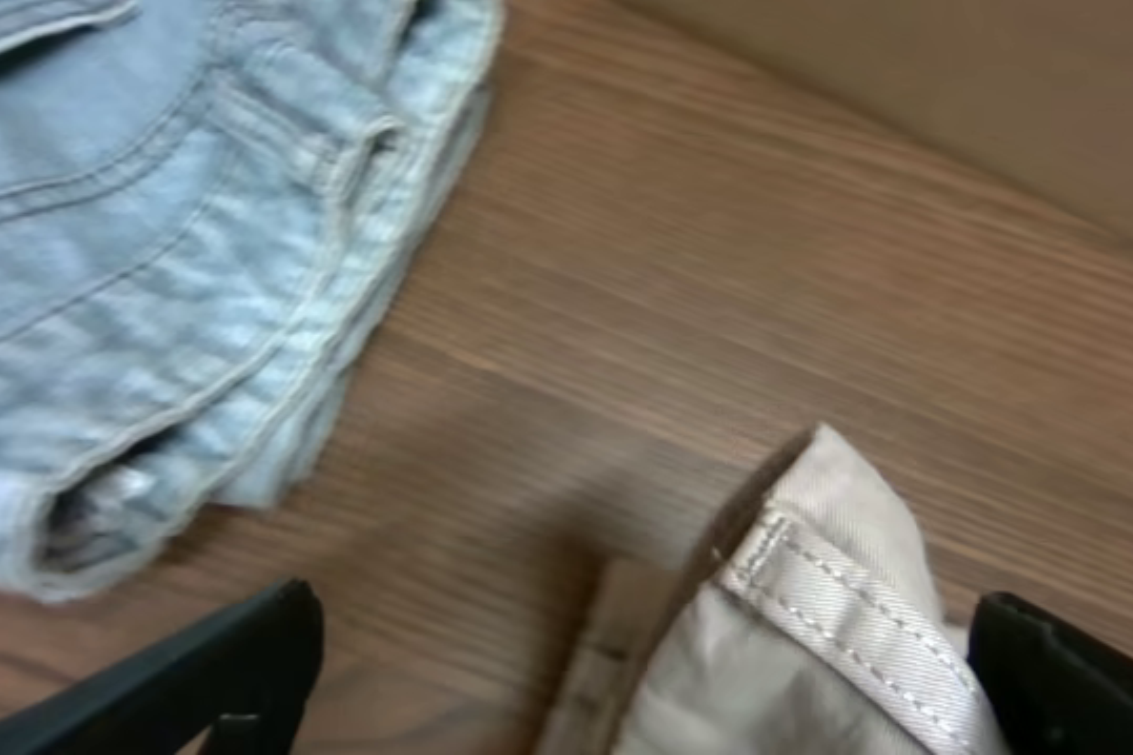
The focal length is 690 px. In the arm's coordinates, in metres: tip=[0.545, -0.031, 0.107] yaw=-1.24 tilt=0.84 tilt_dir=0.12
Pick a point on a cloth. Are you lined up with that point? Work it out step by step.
Cloth: pixel (223, 137)
Spot straight below the gripper: (555, 627)
Offset right in the image ≈ -0.103 m
Offset up in the image ≈ 0.124 m
Image right, in the arm's axes = (cos(yaw), sin(yaw)) = (cos(-1.24), sin(-1.24)) = (0.325, -0.946)
Image up, in the arm's axes = (-sin(yaw), cos(yaw)) = (0.946, 0.325)
Move = offset right × image right + offset up × image up = -0.103 × (0.325, -0.946) + 0.124 × (0.946, 0.325) = (0.084, 0.138) m
Goal = tip + move = (0.545, -0.031) + (0.084, 0.138) = (0.629, 0.107) m
Distance to move = √(0.084² + 0.138²) = 0.162 m
Lined up (within 0.02 m)? 0.162 ≥ 0.02, so no
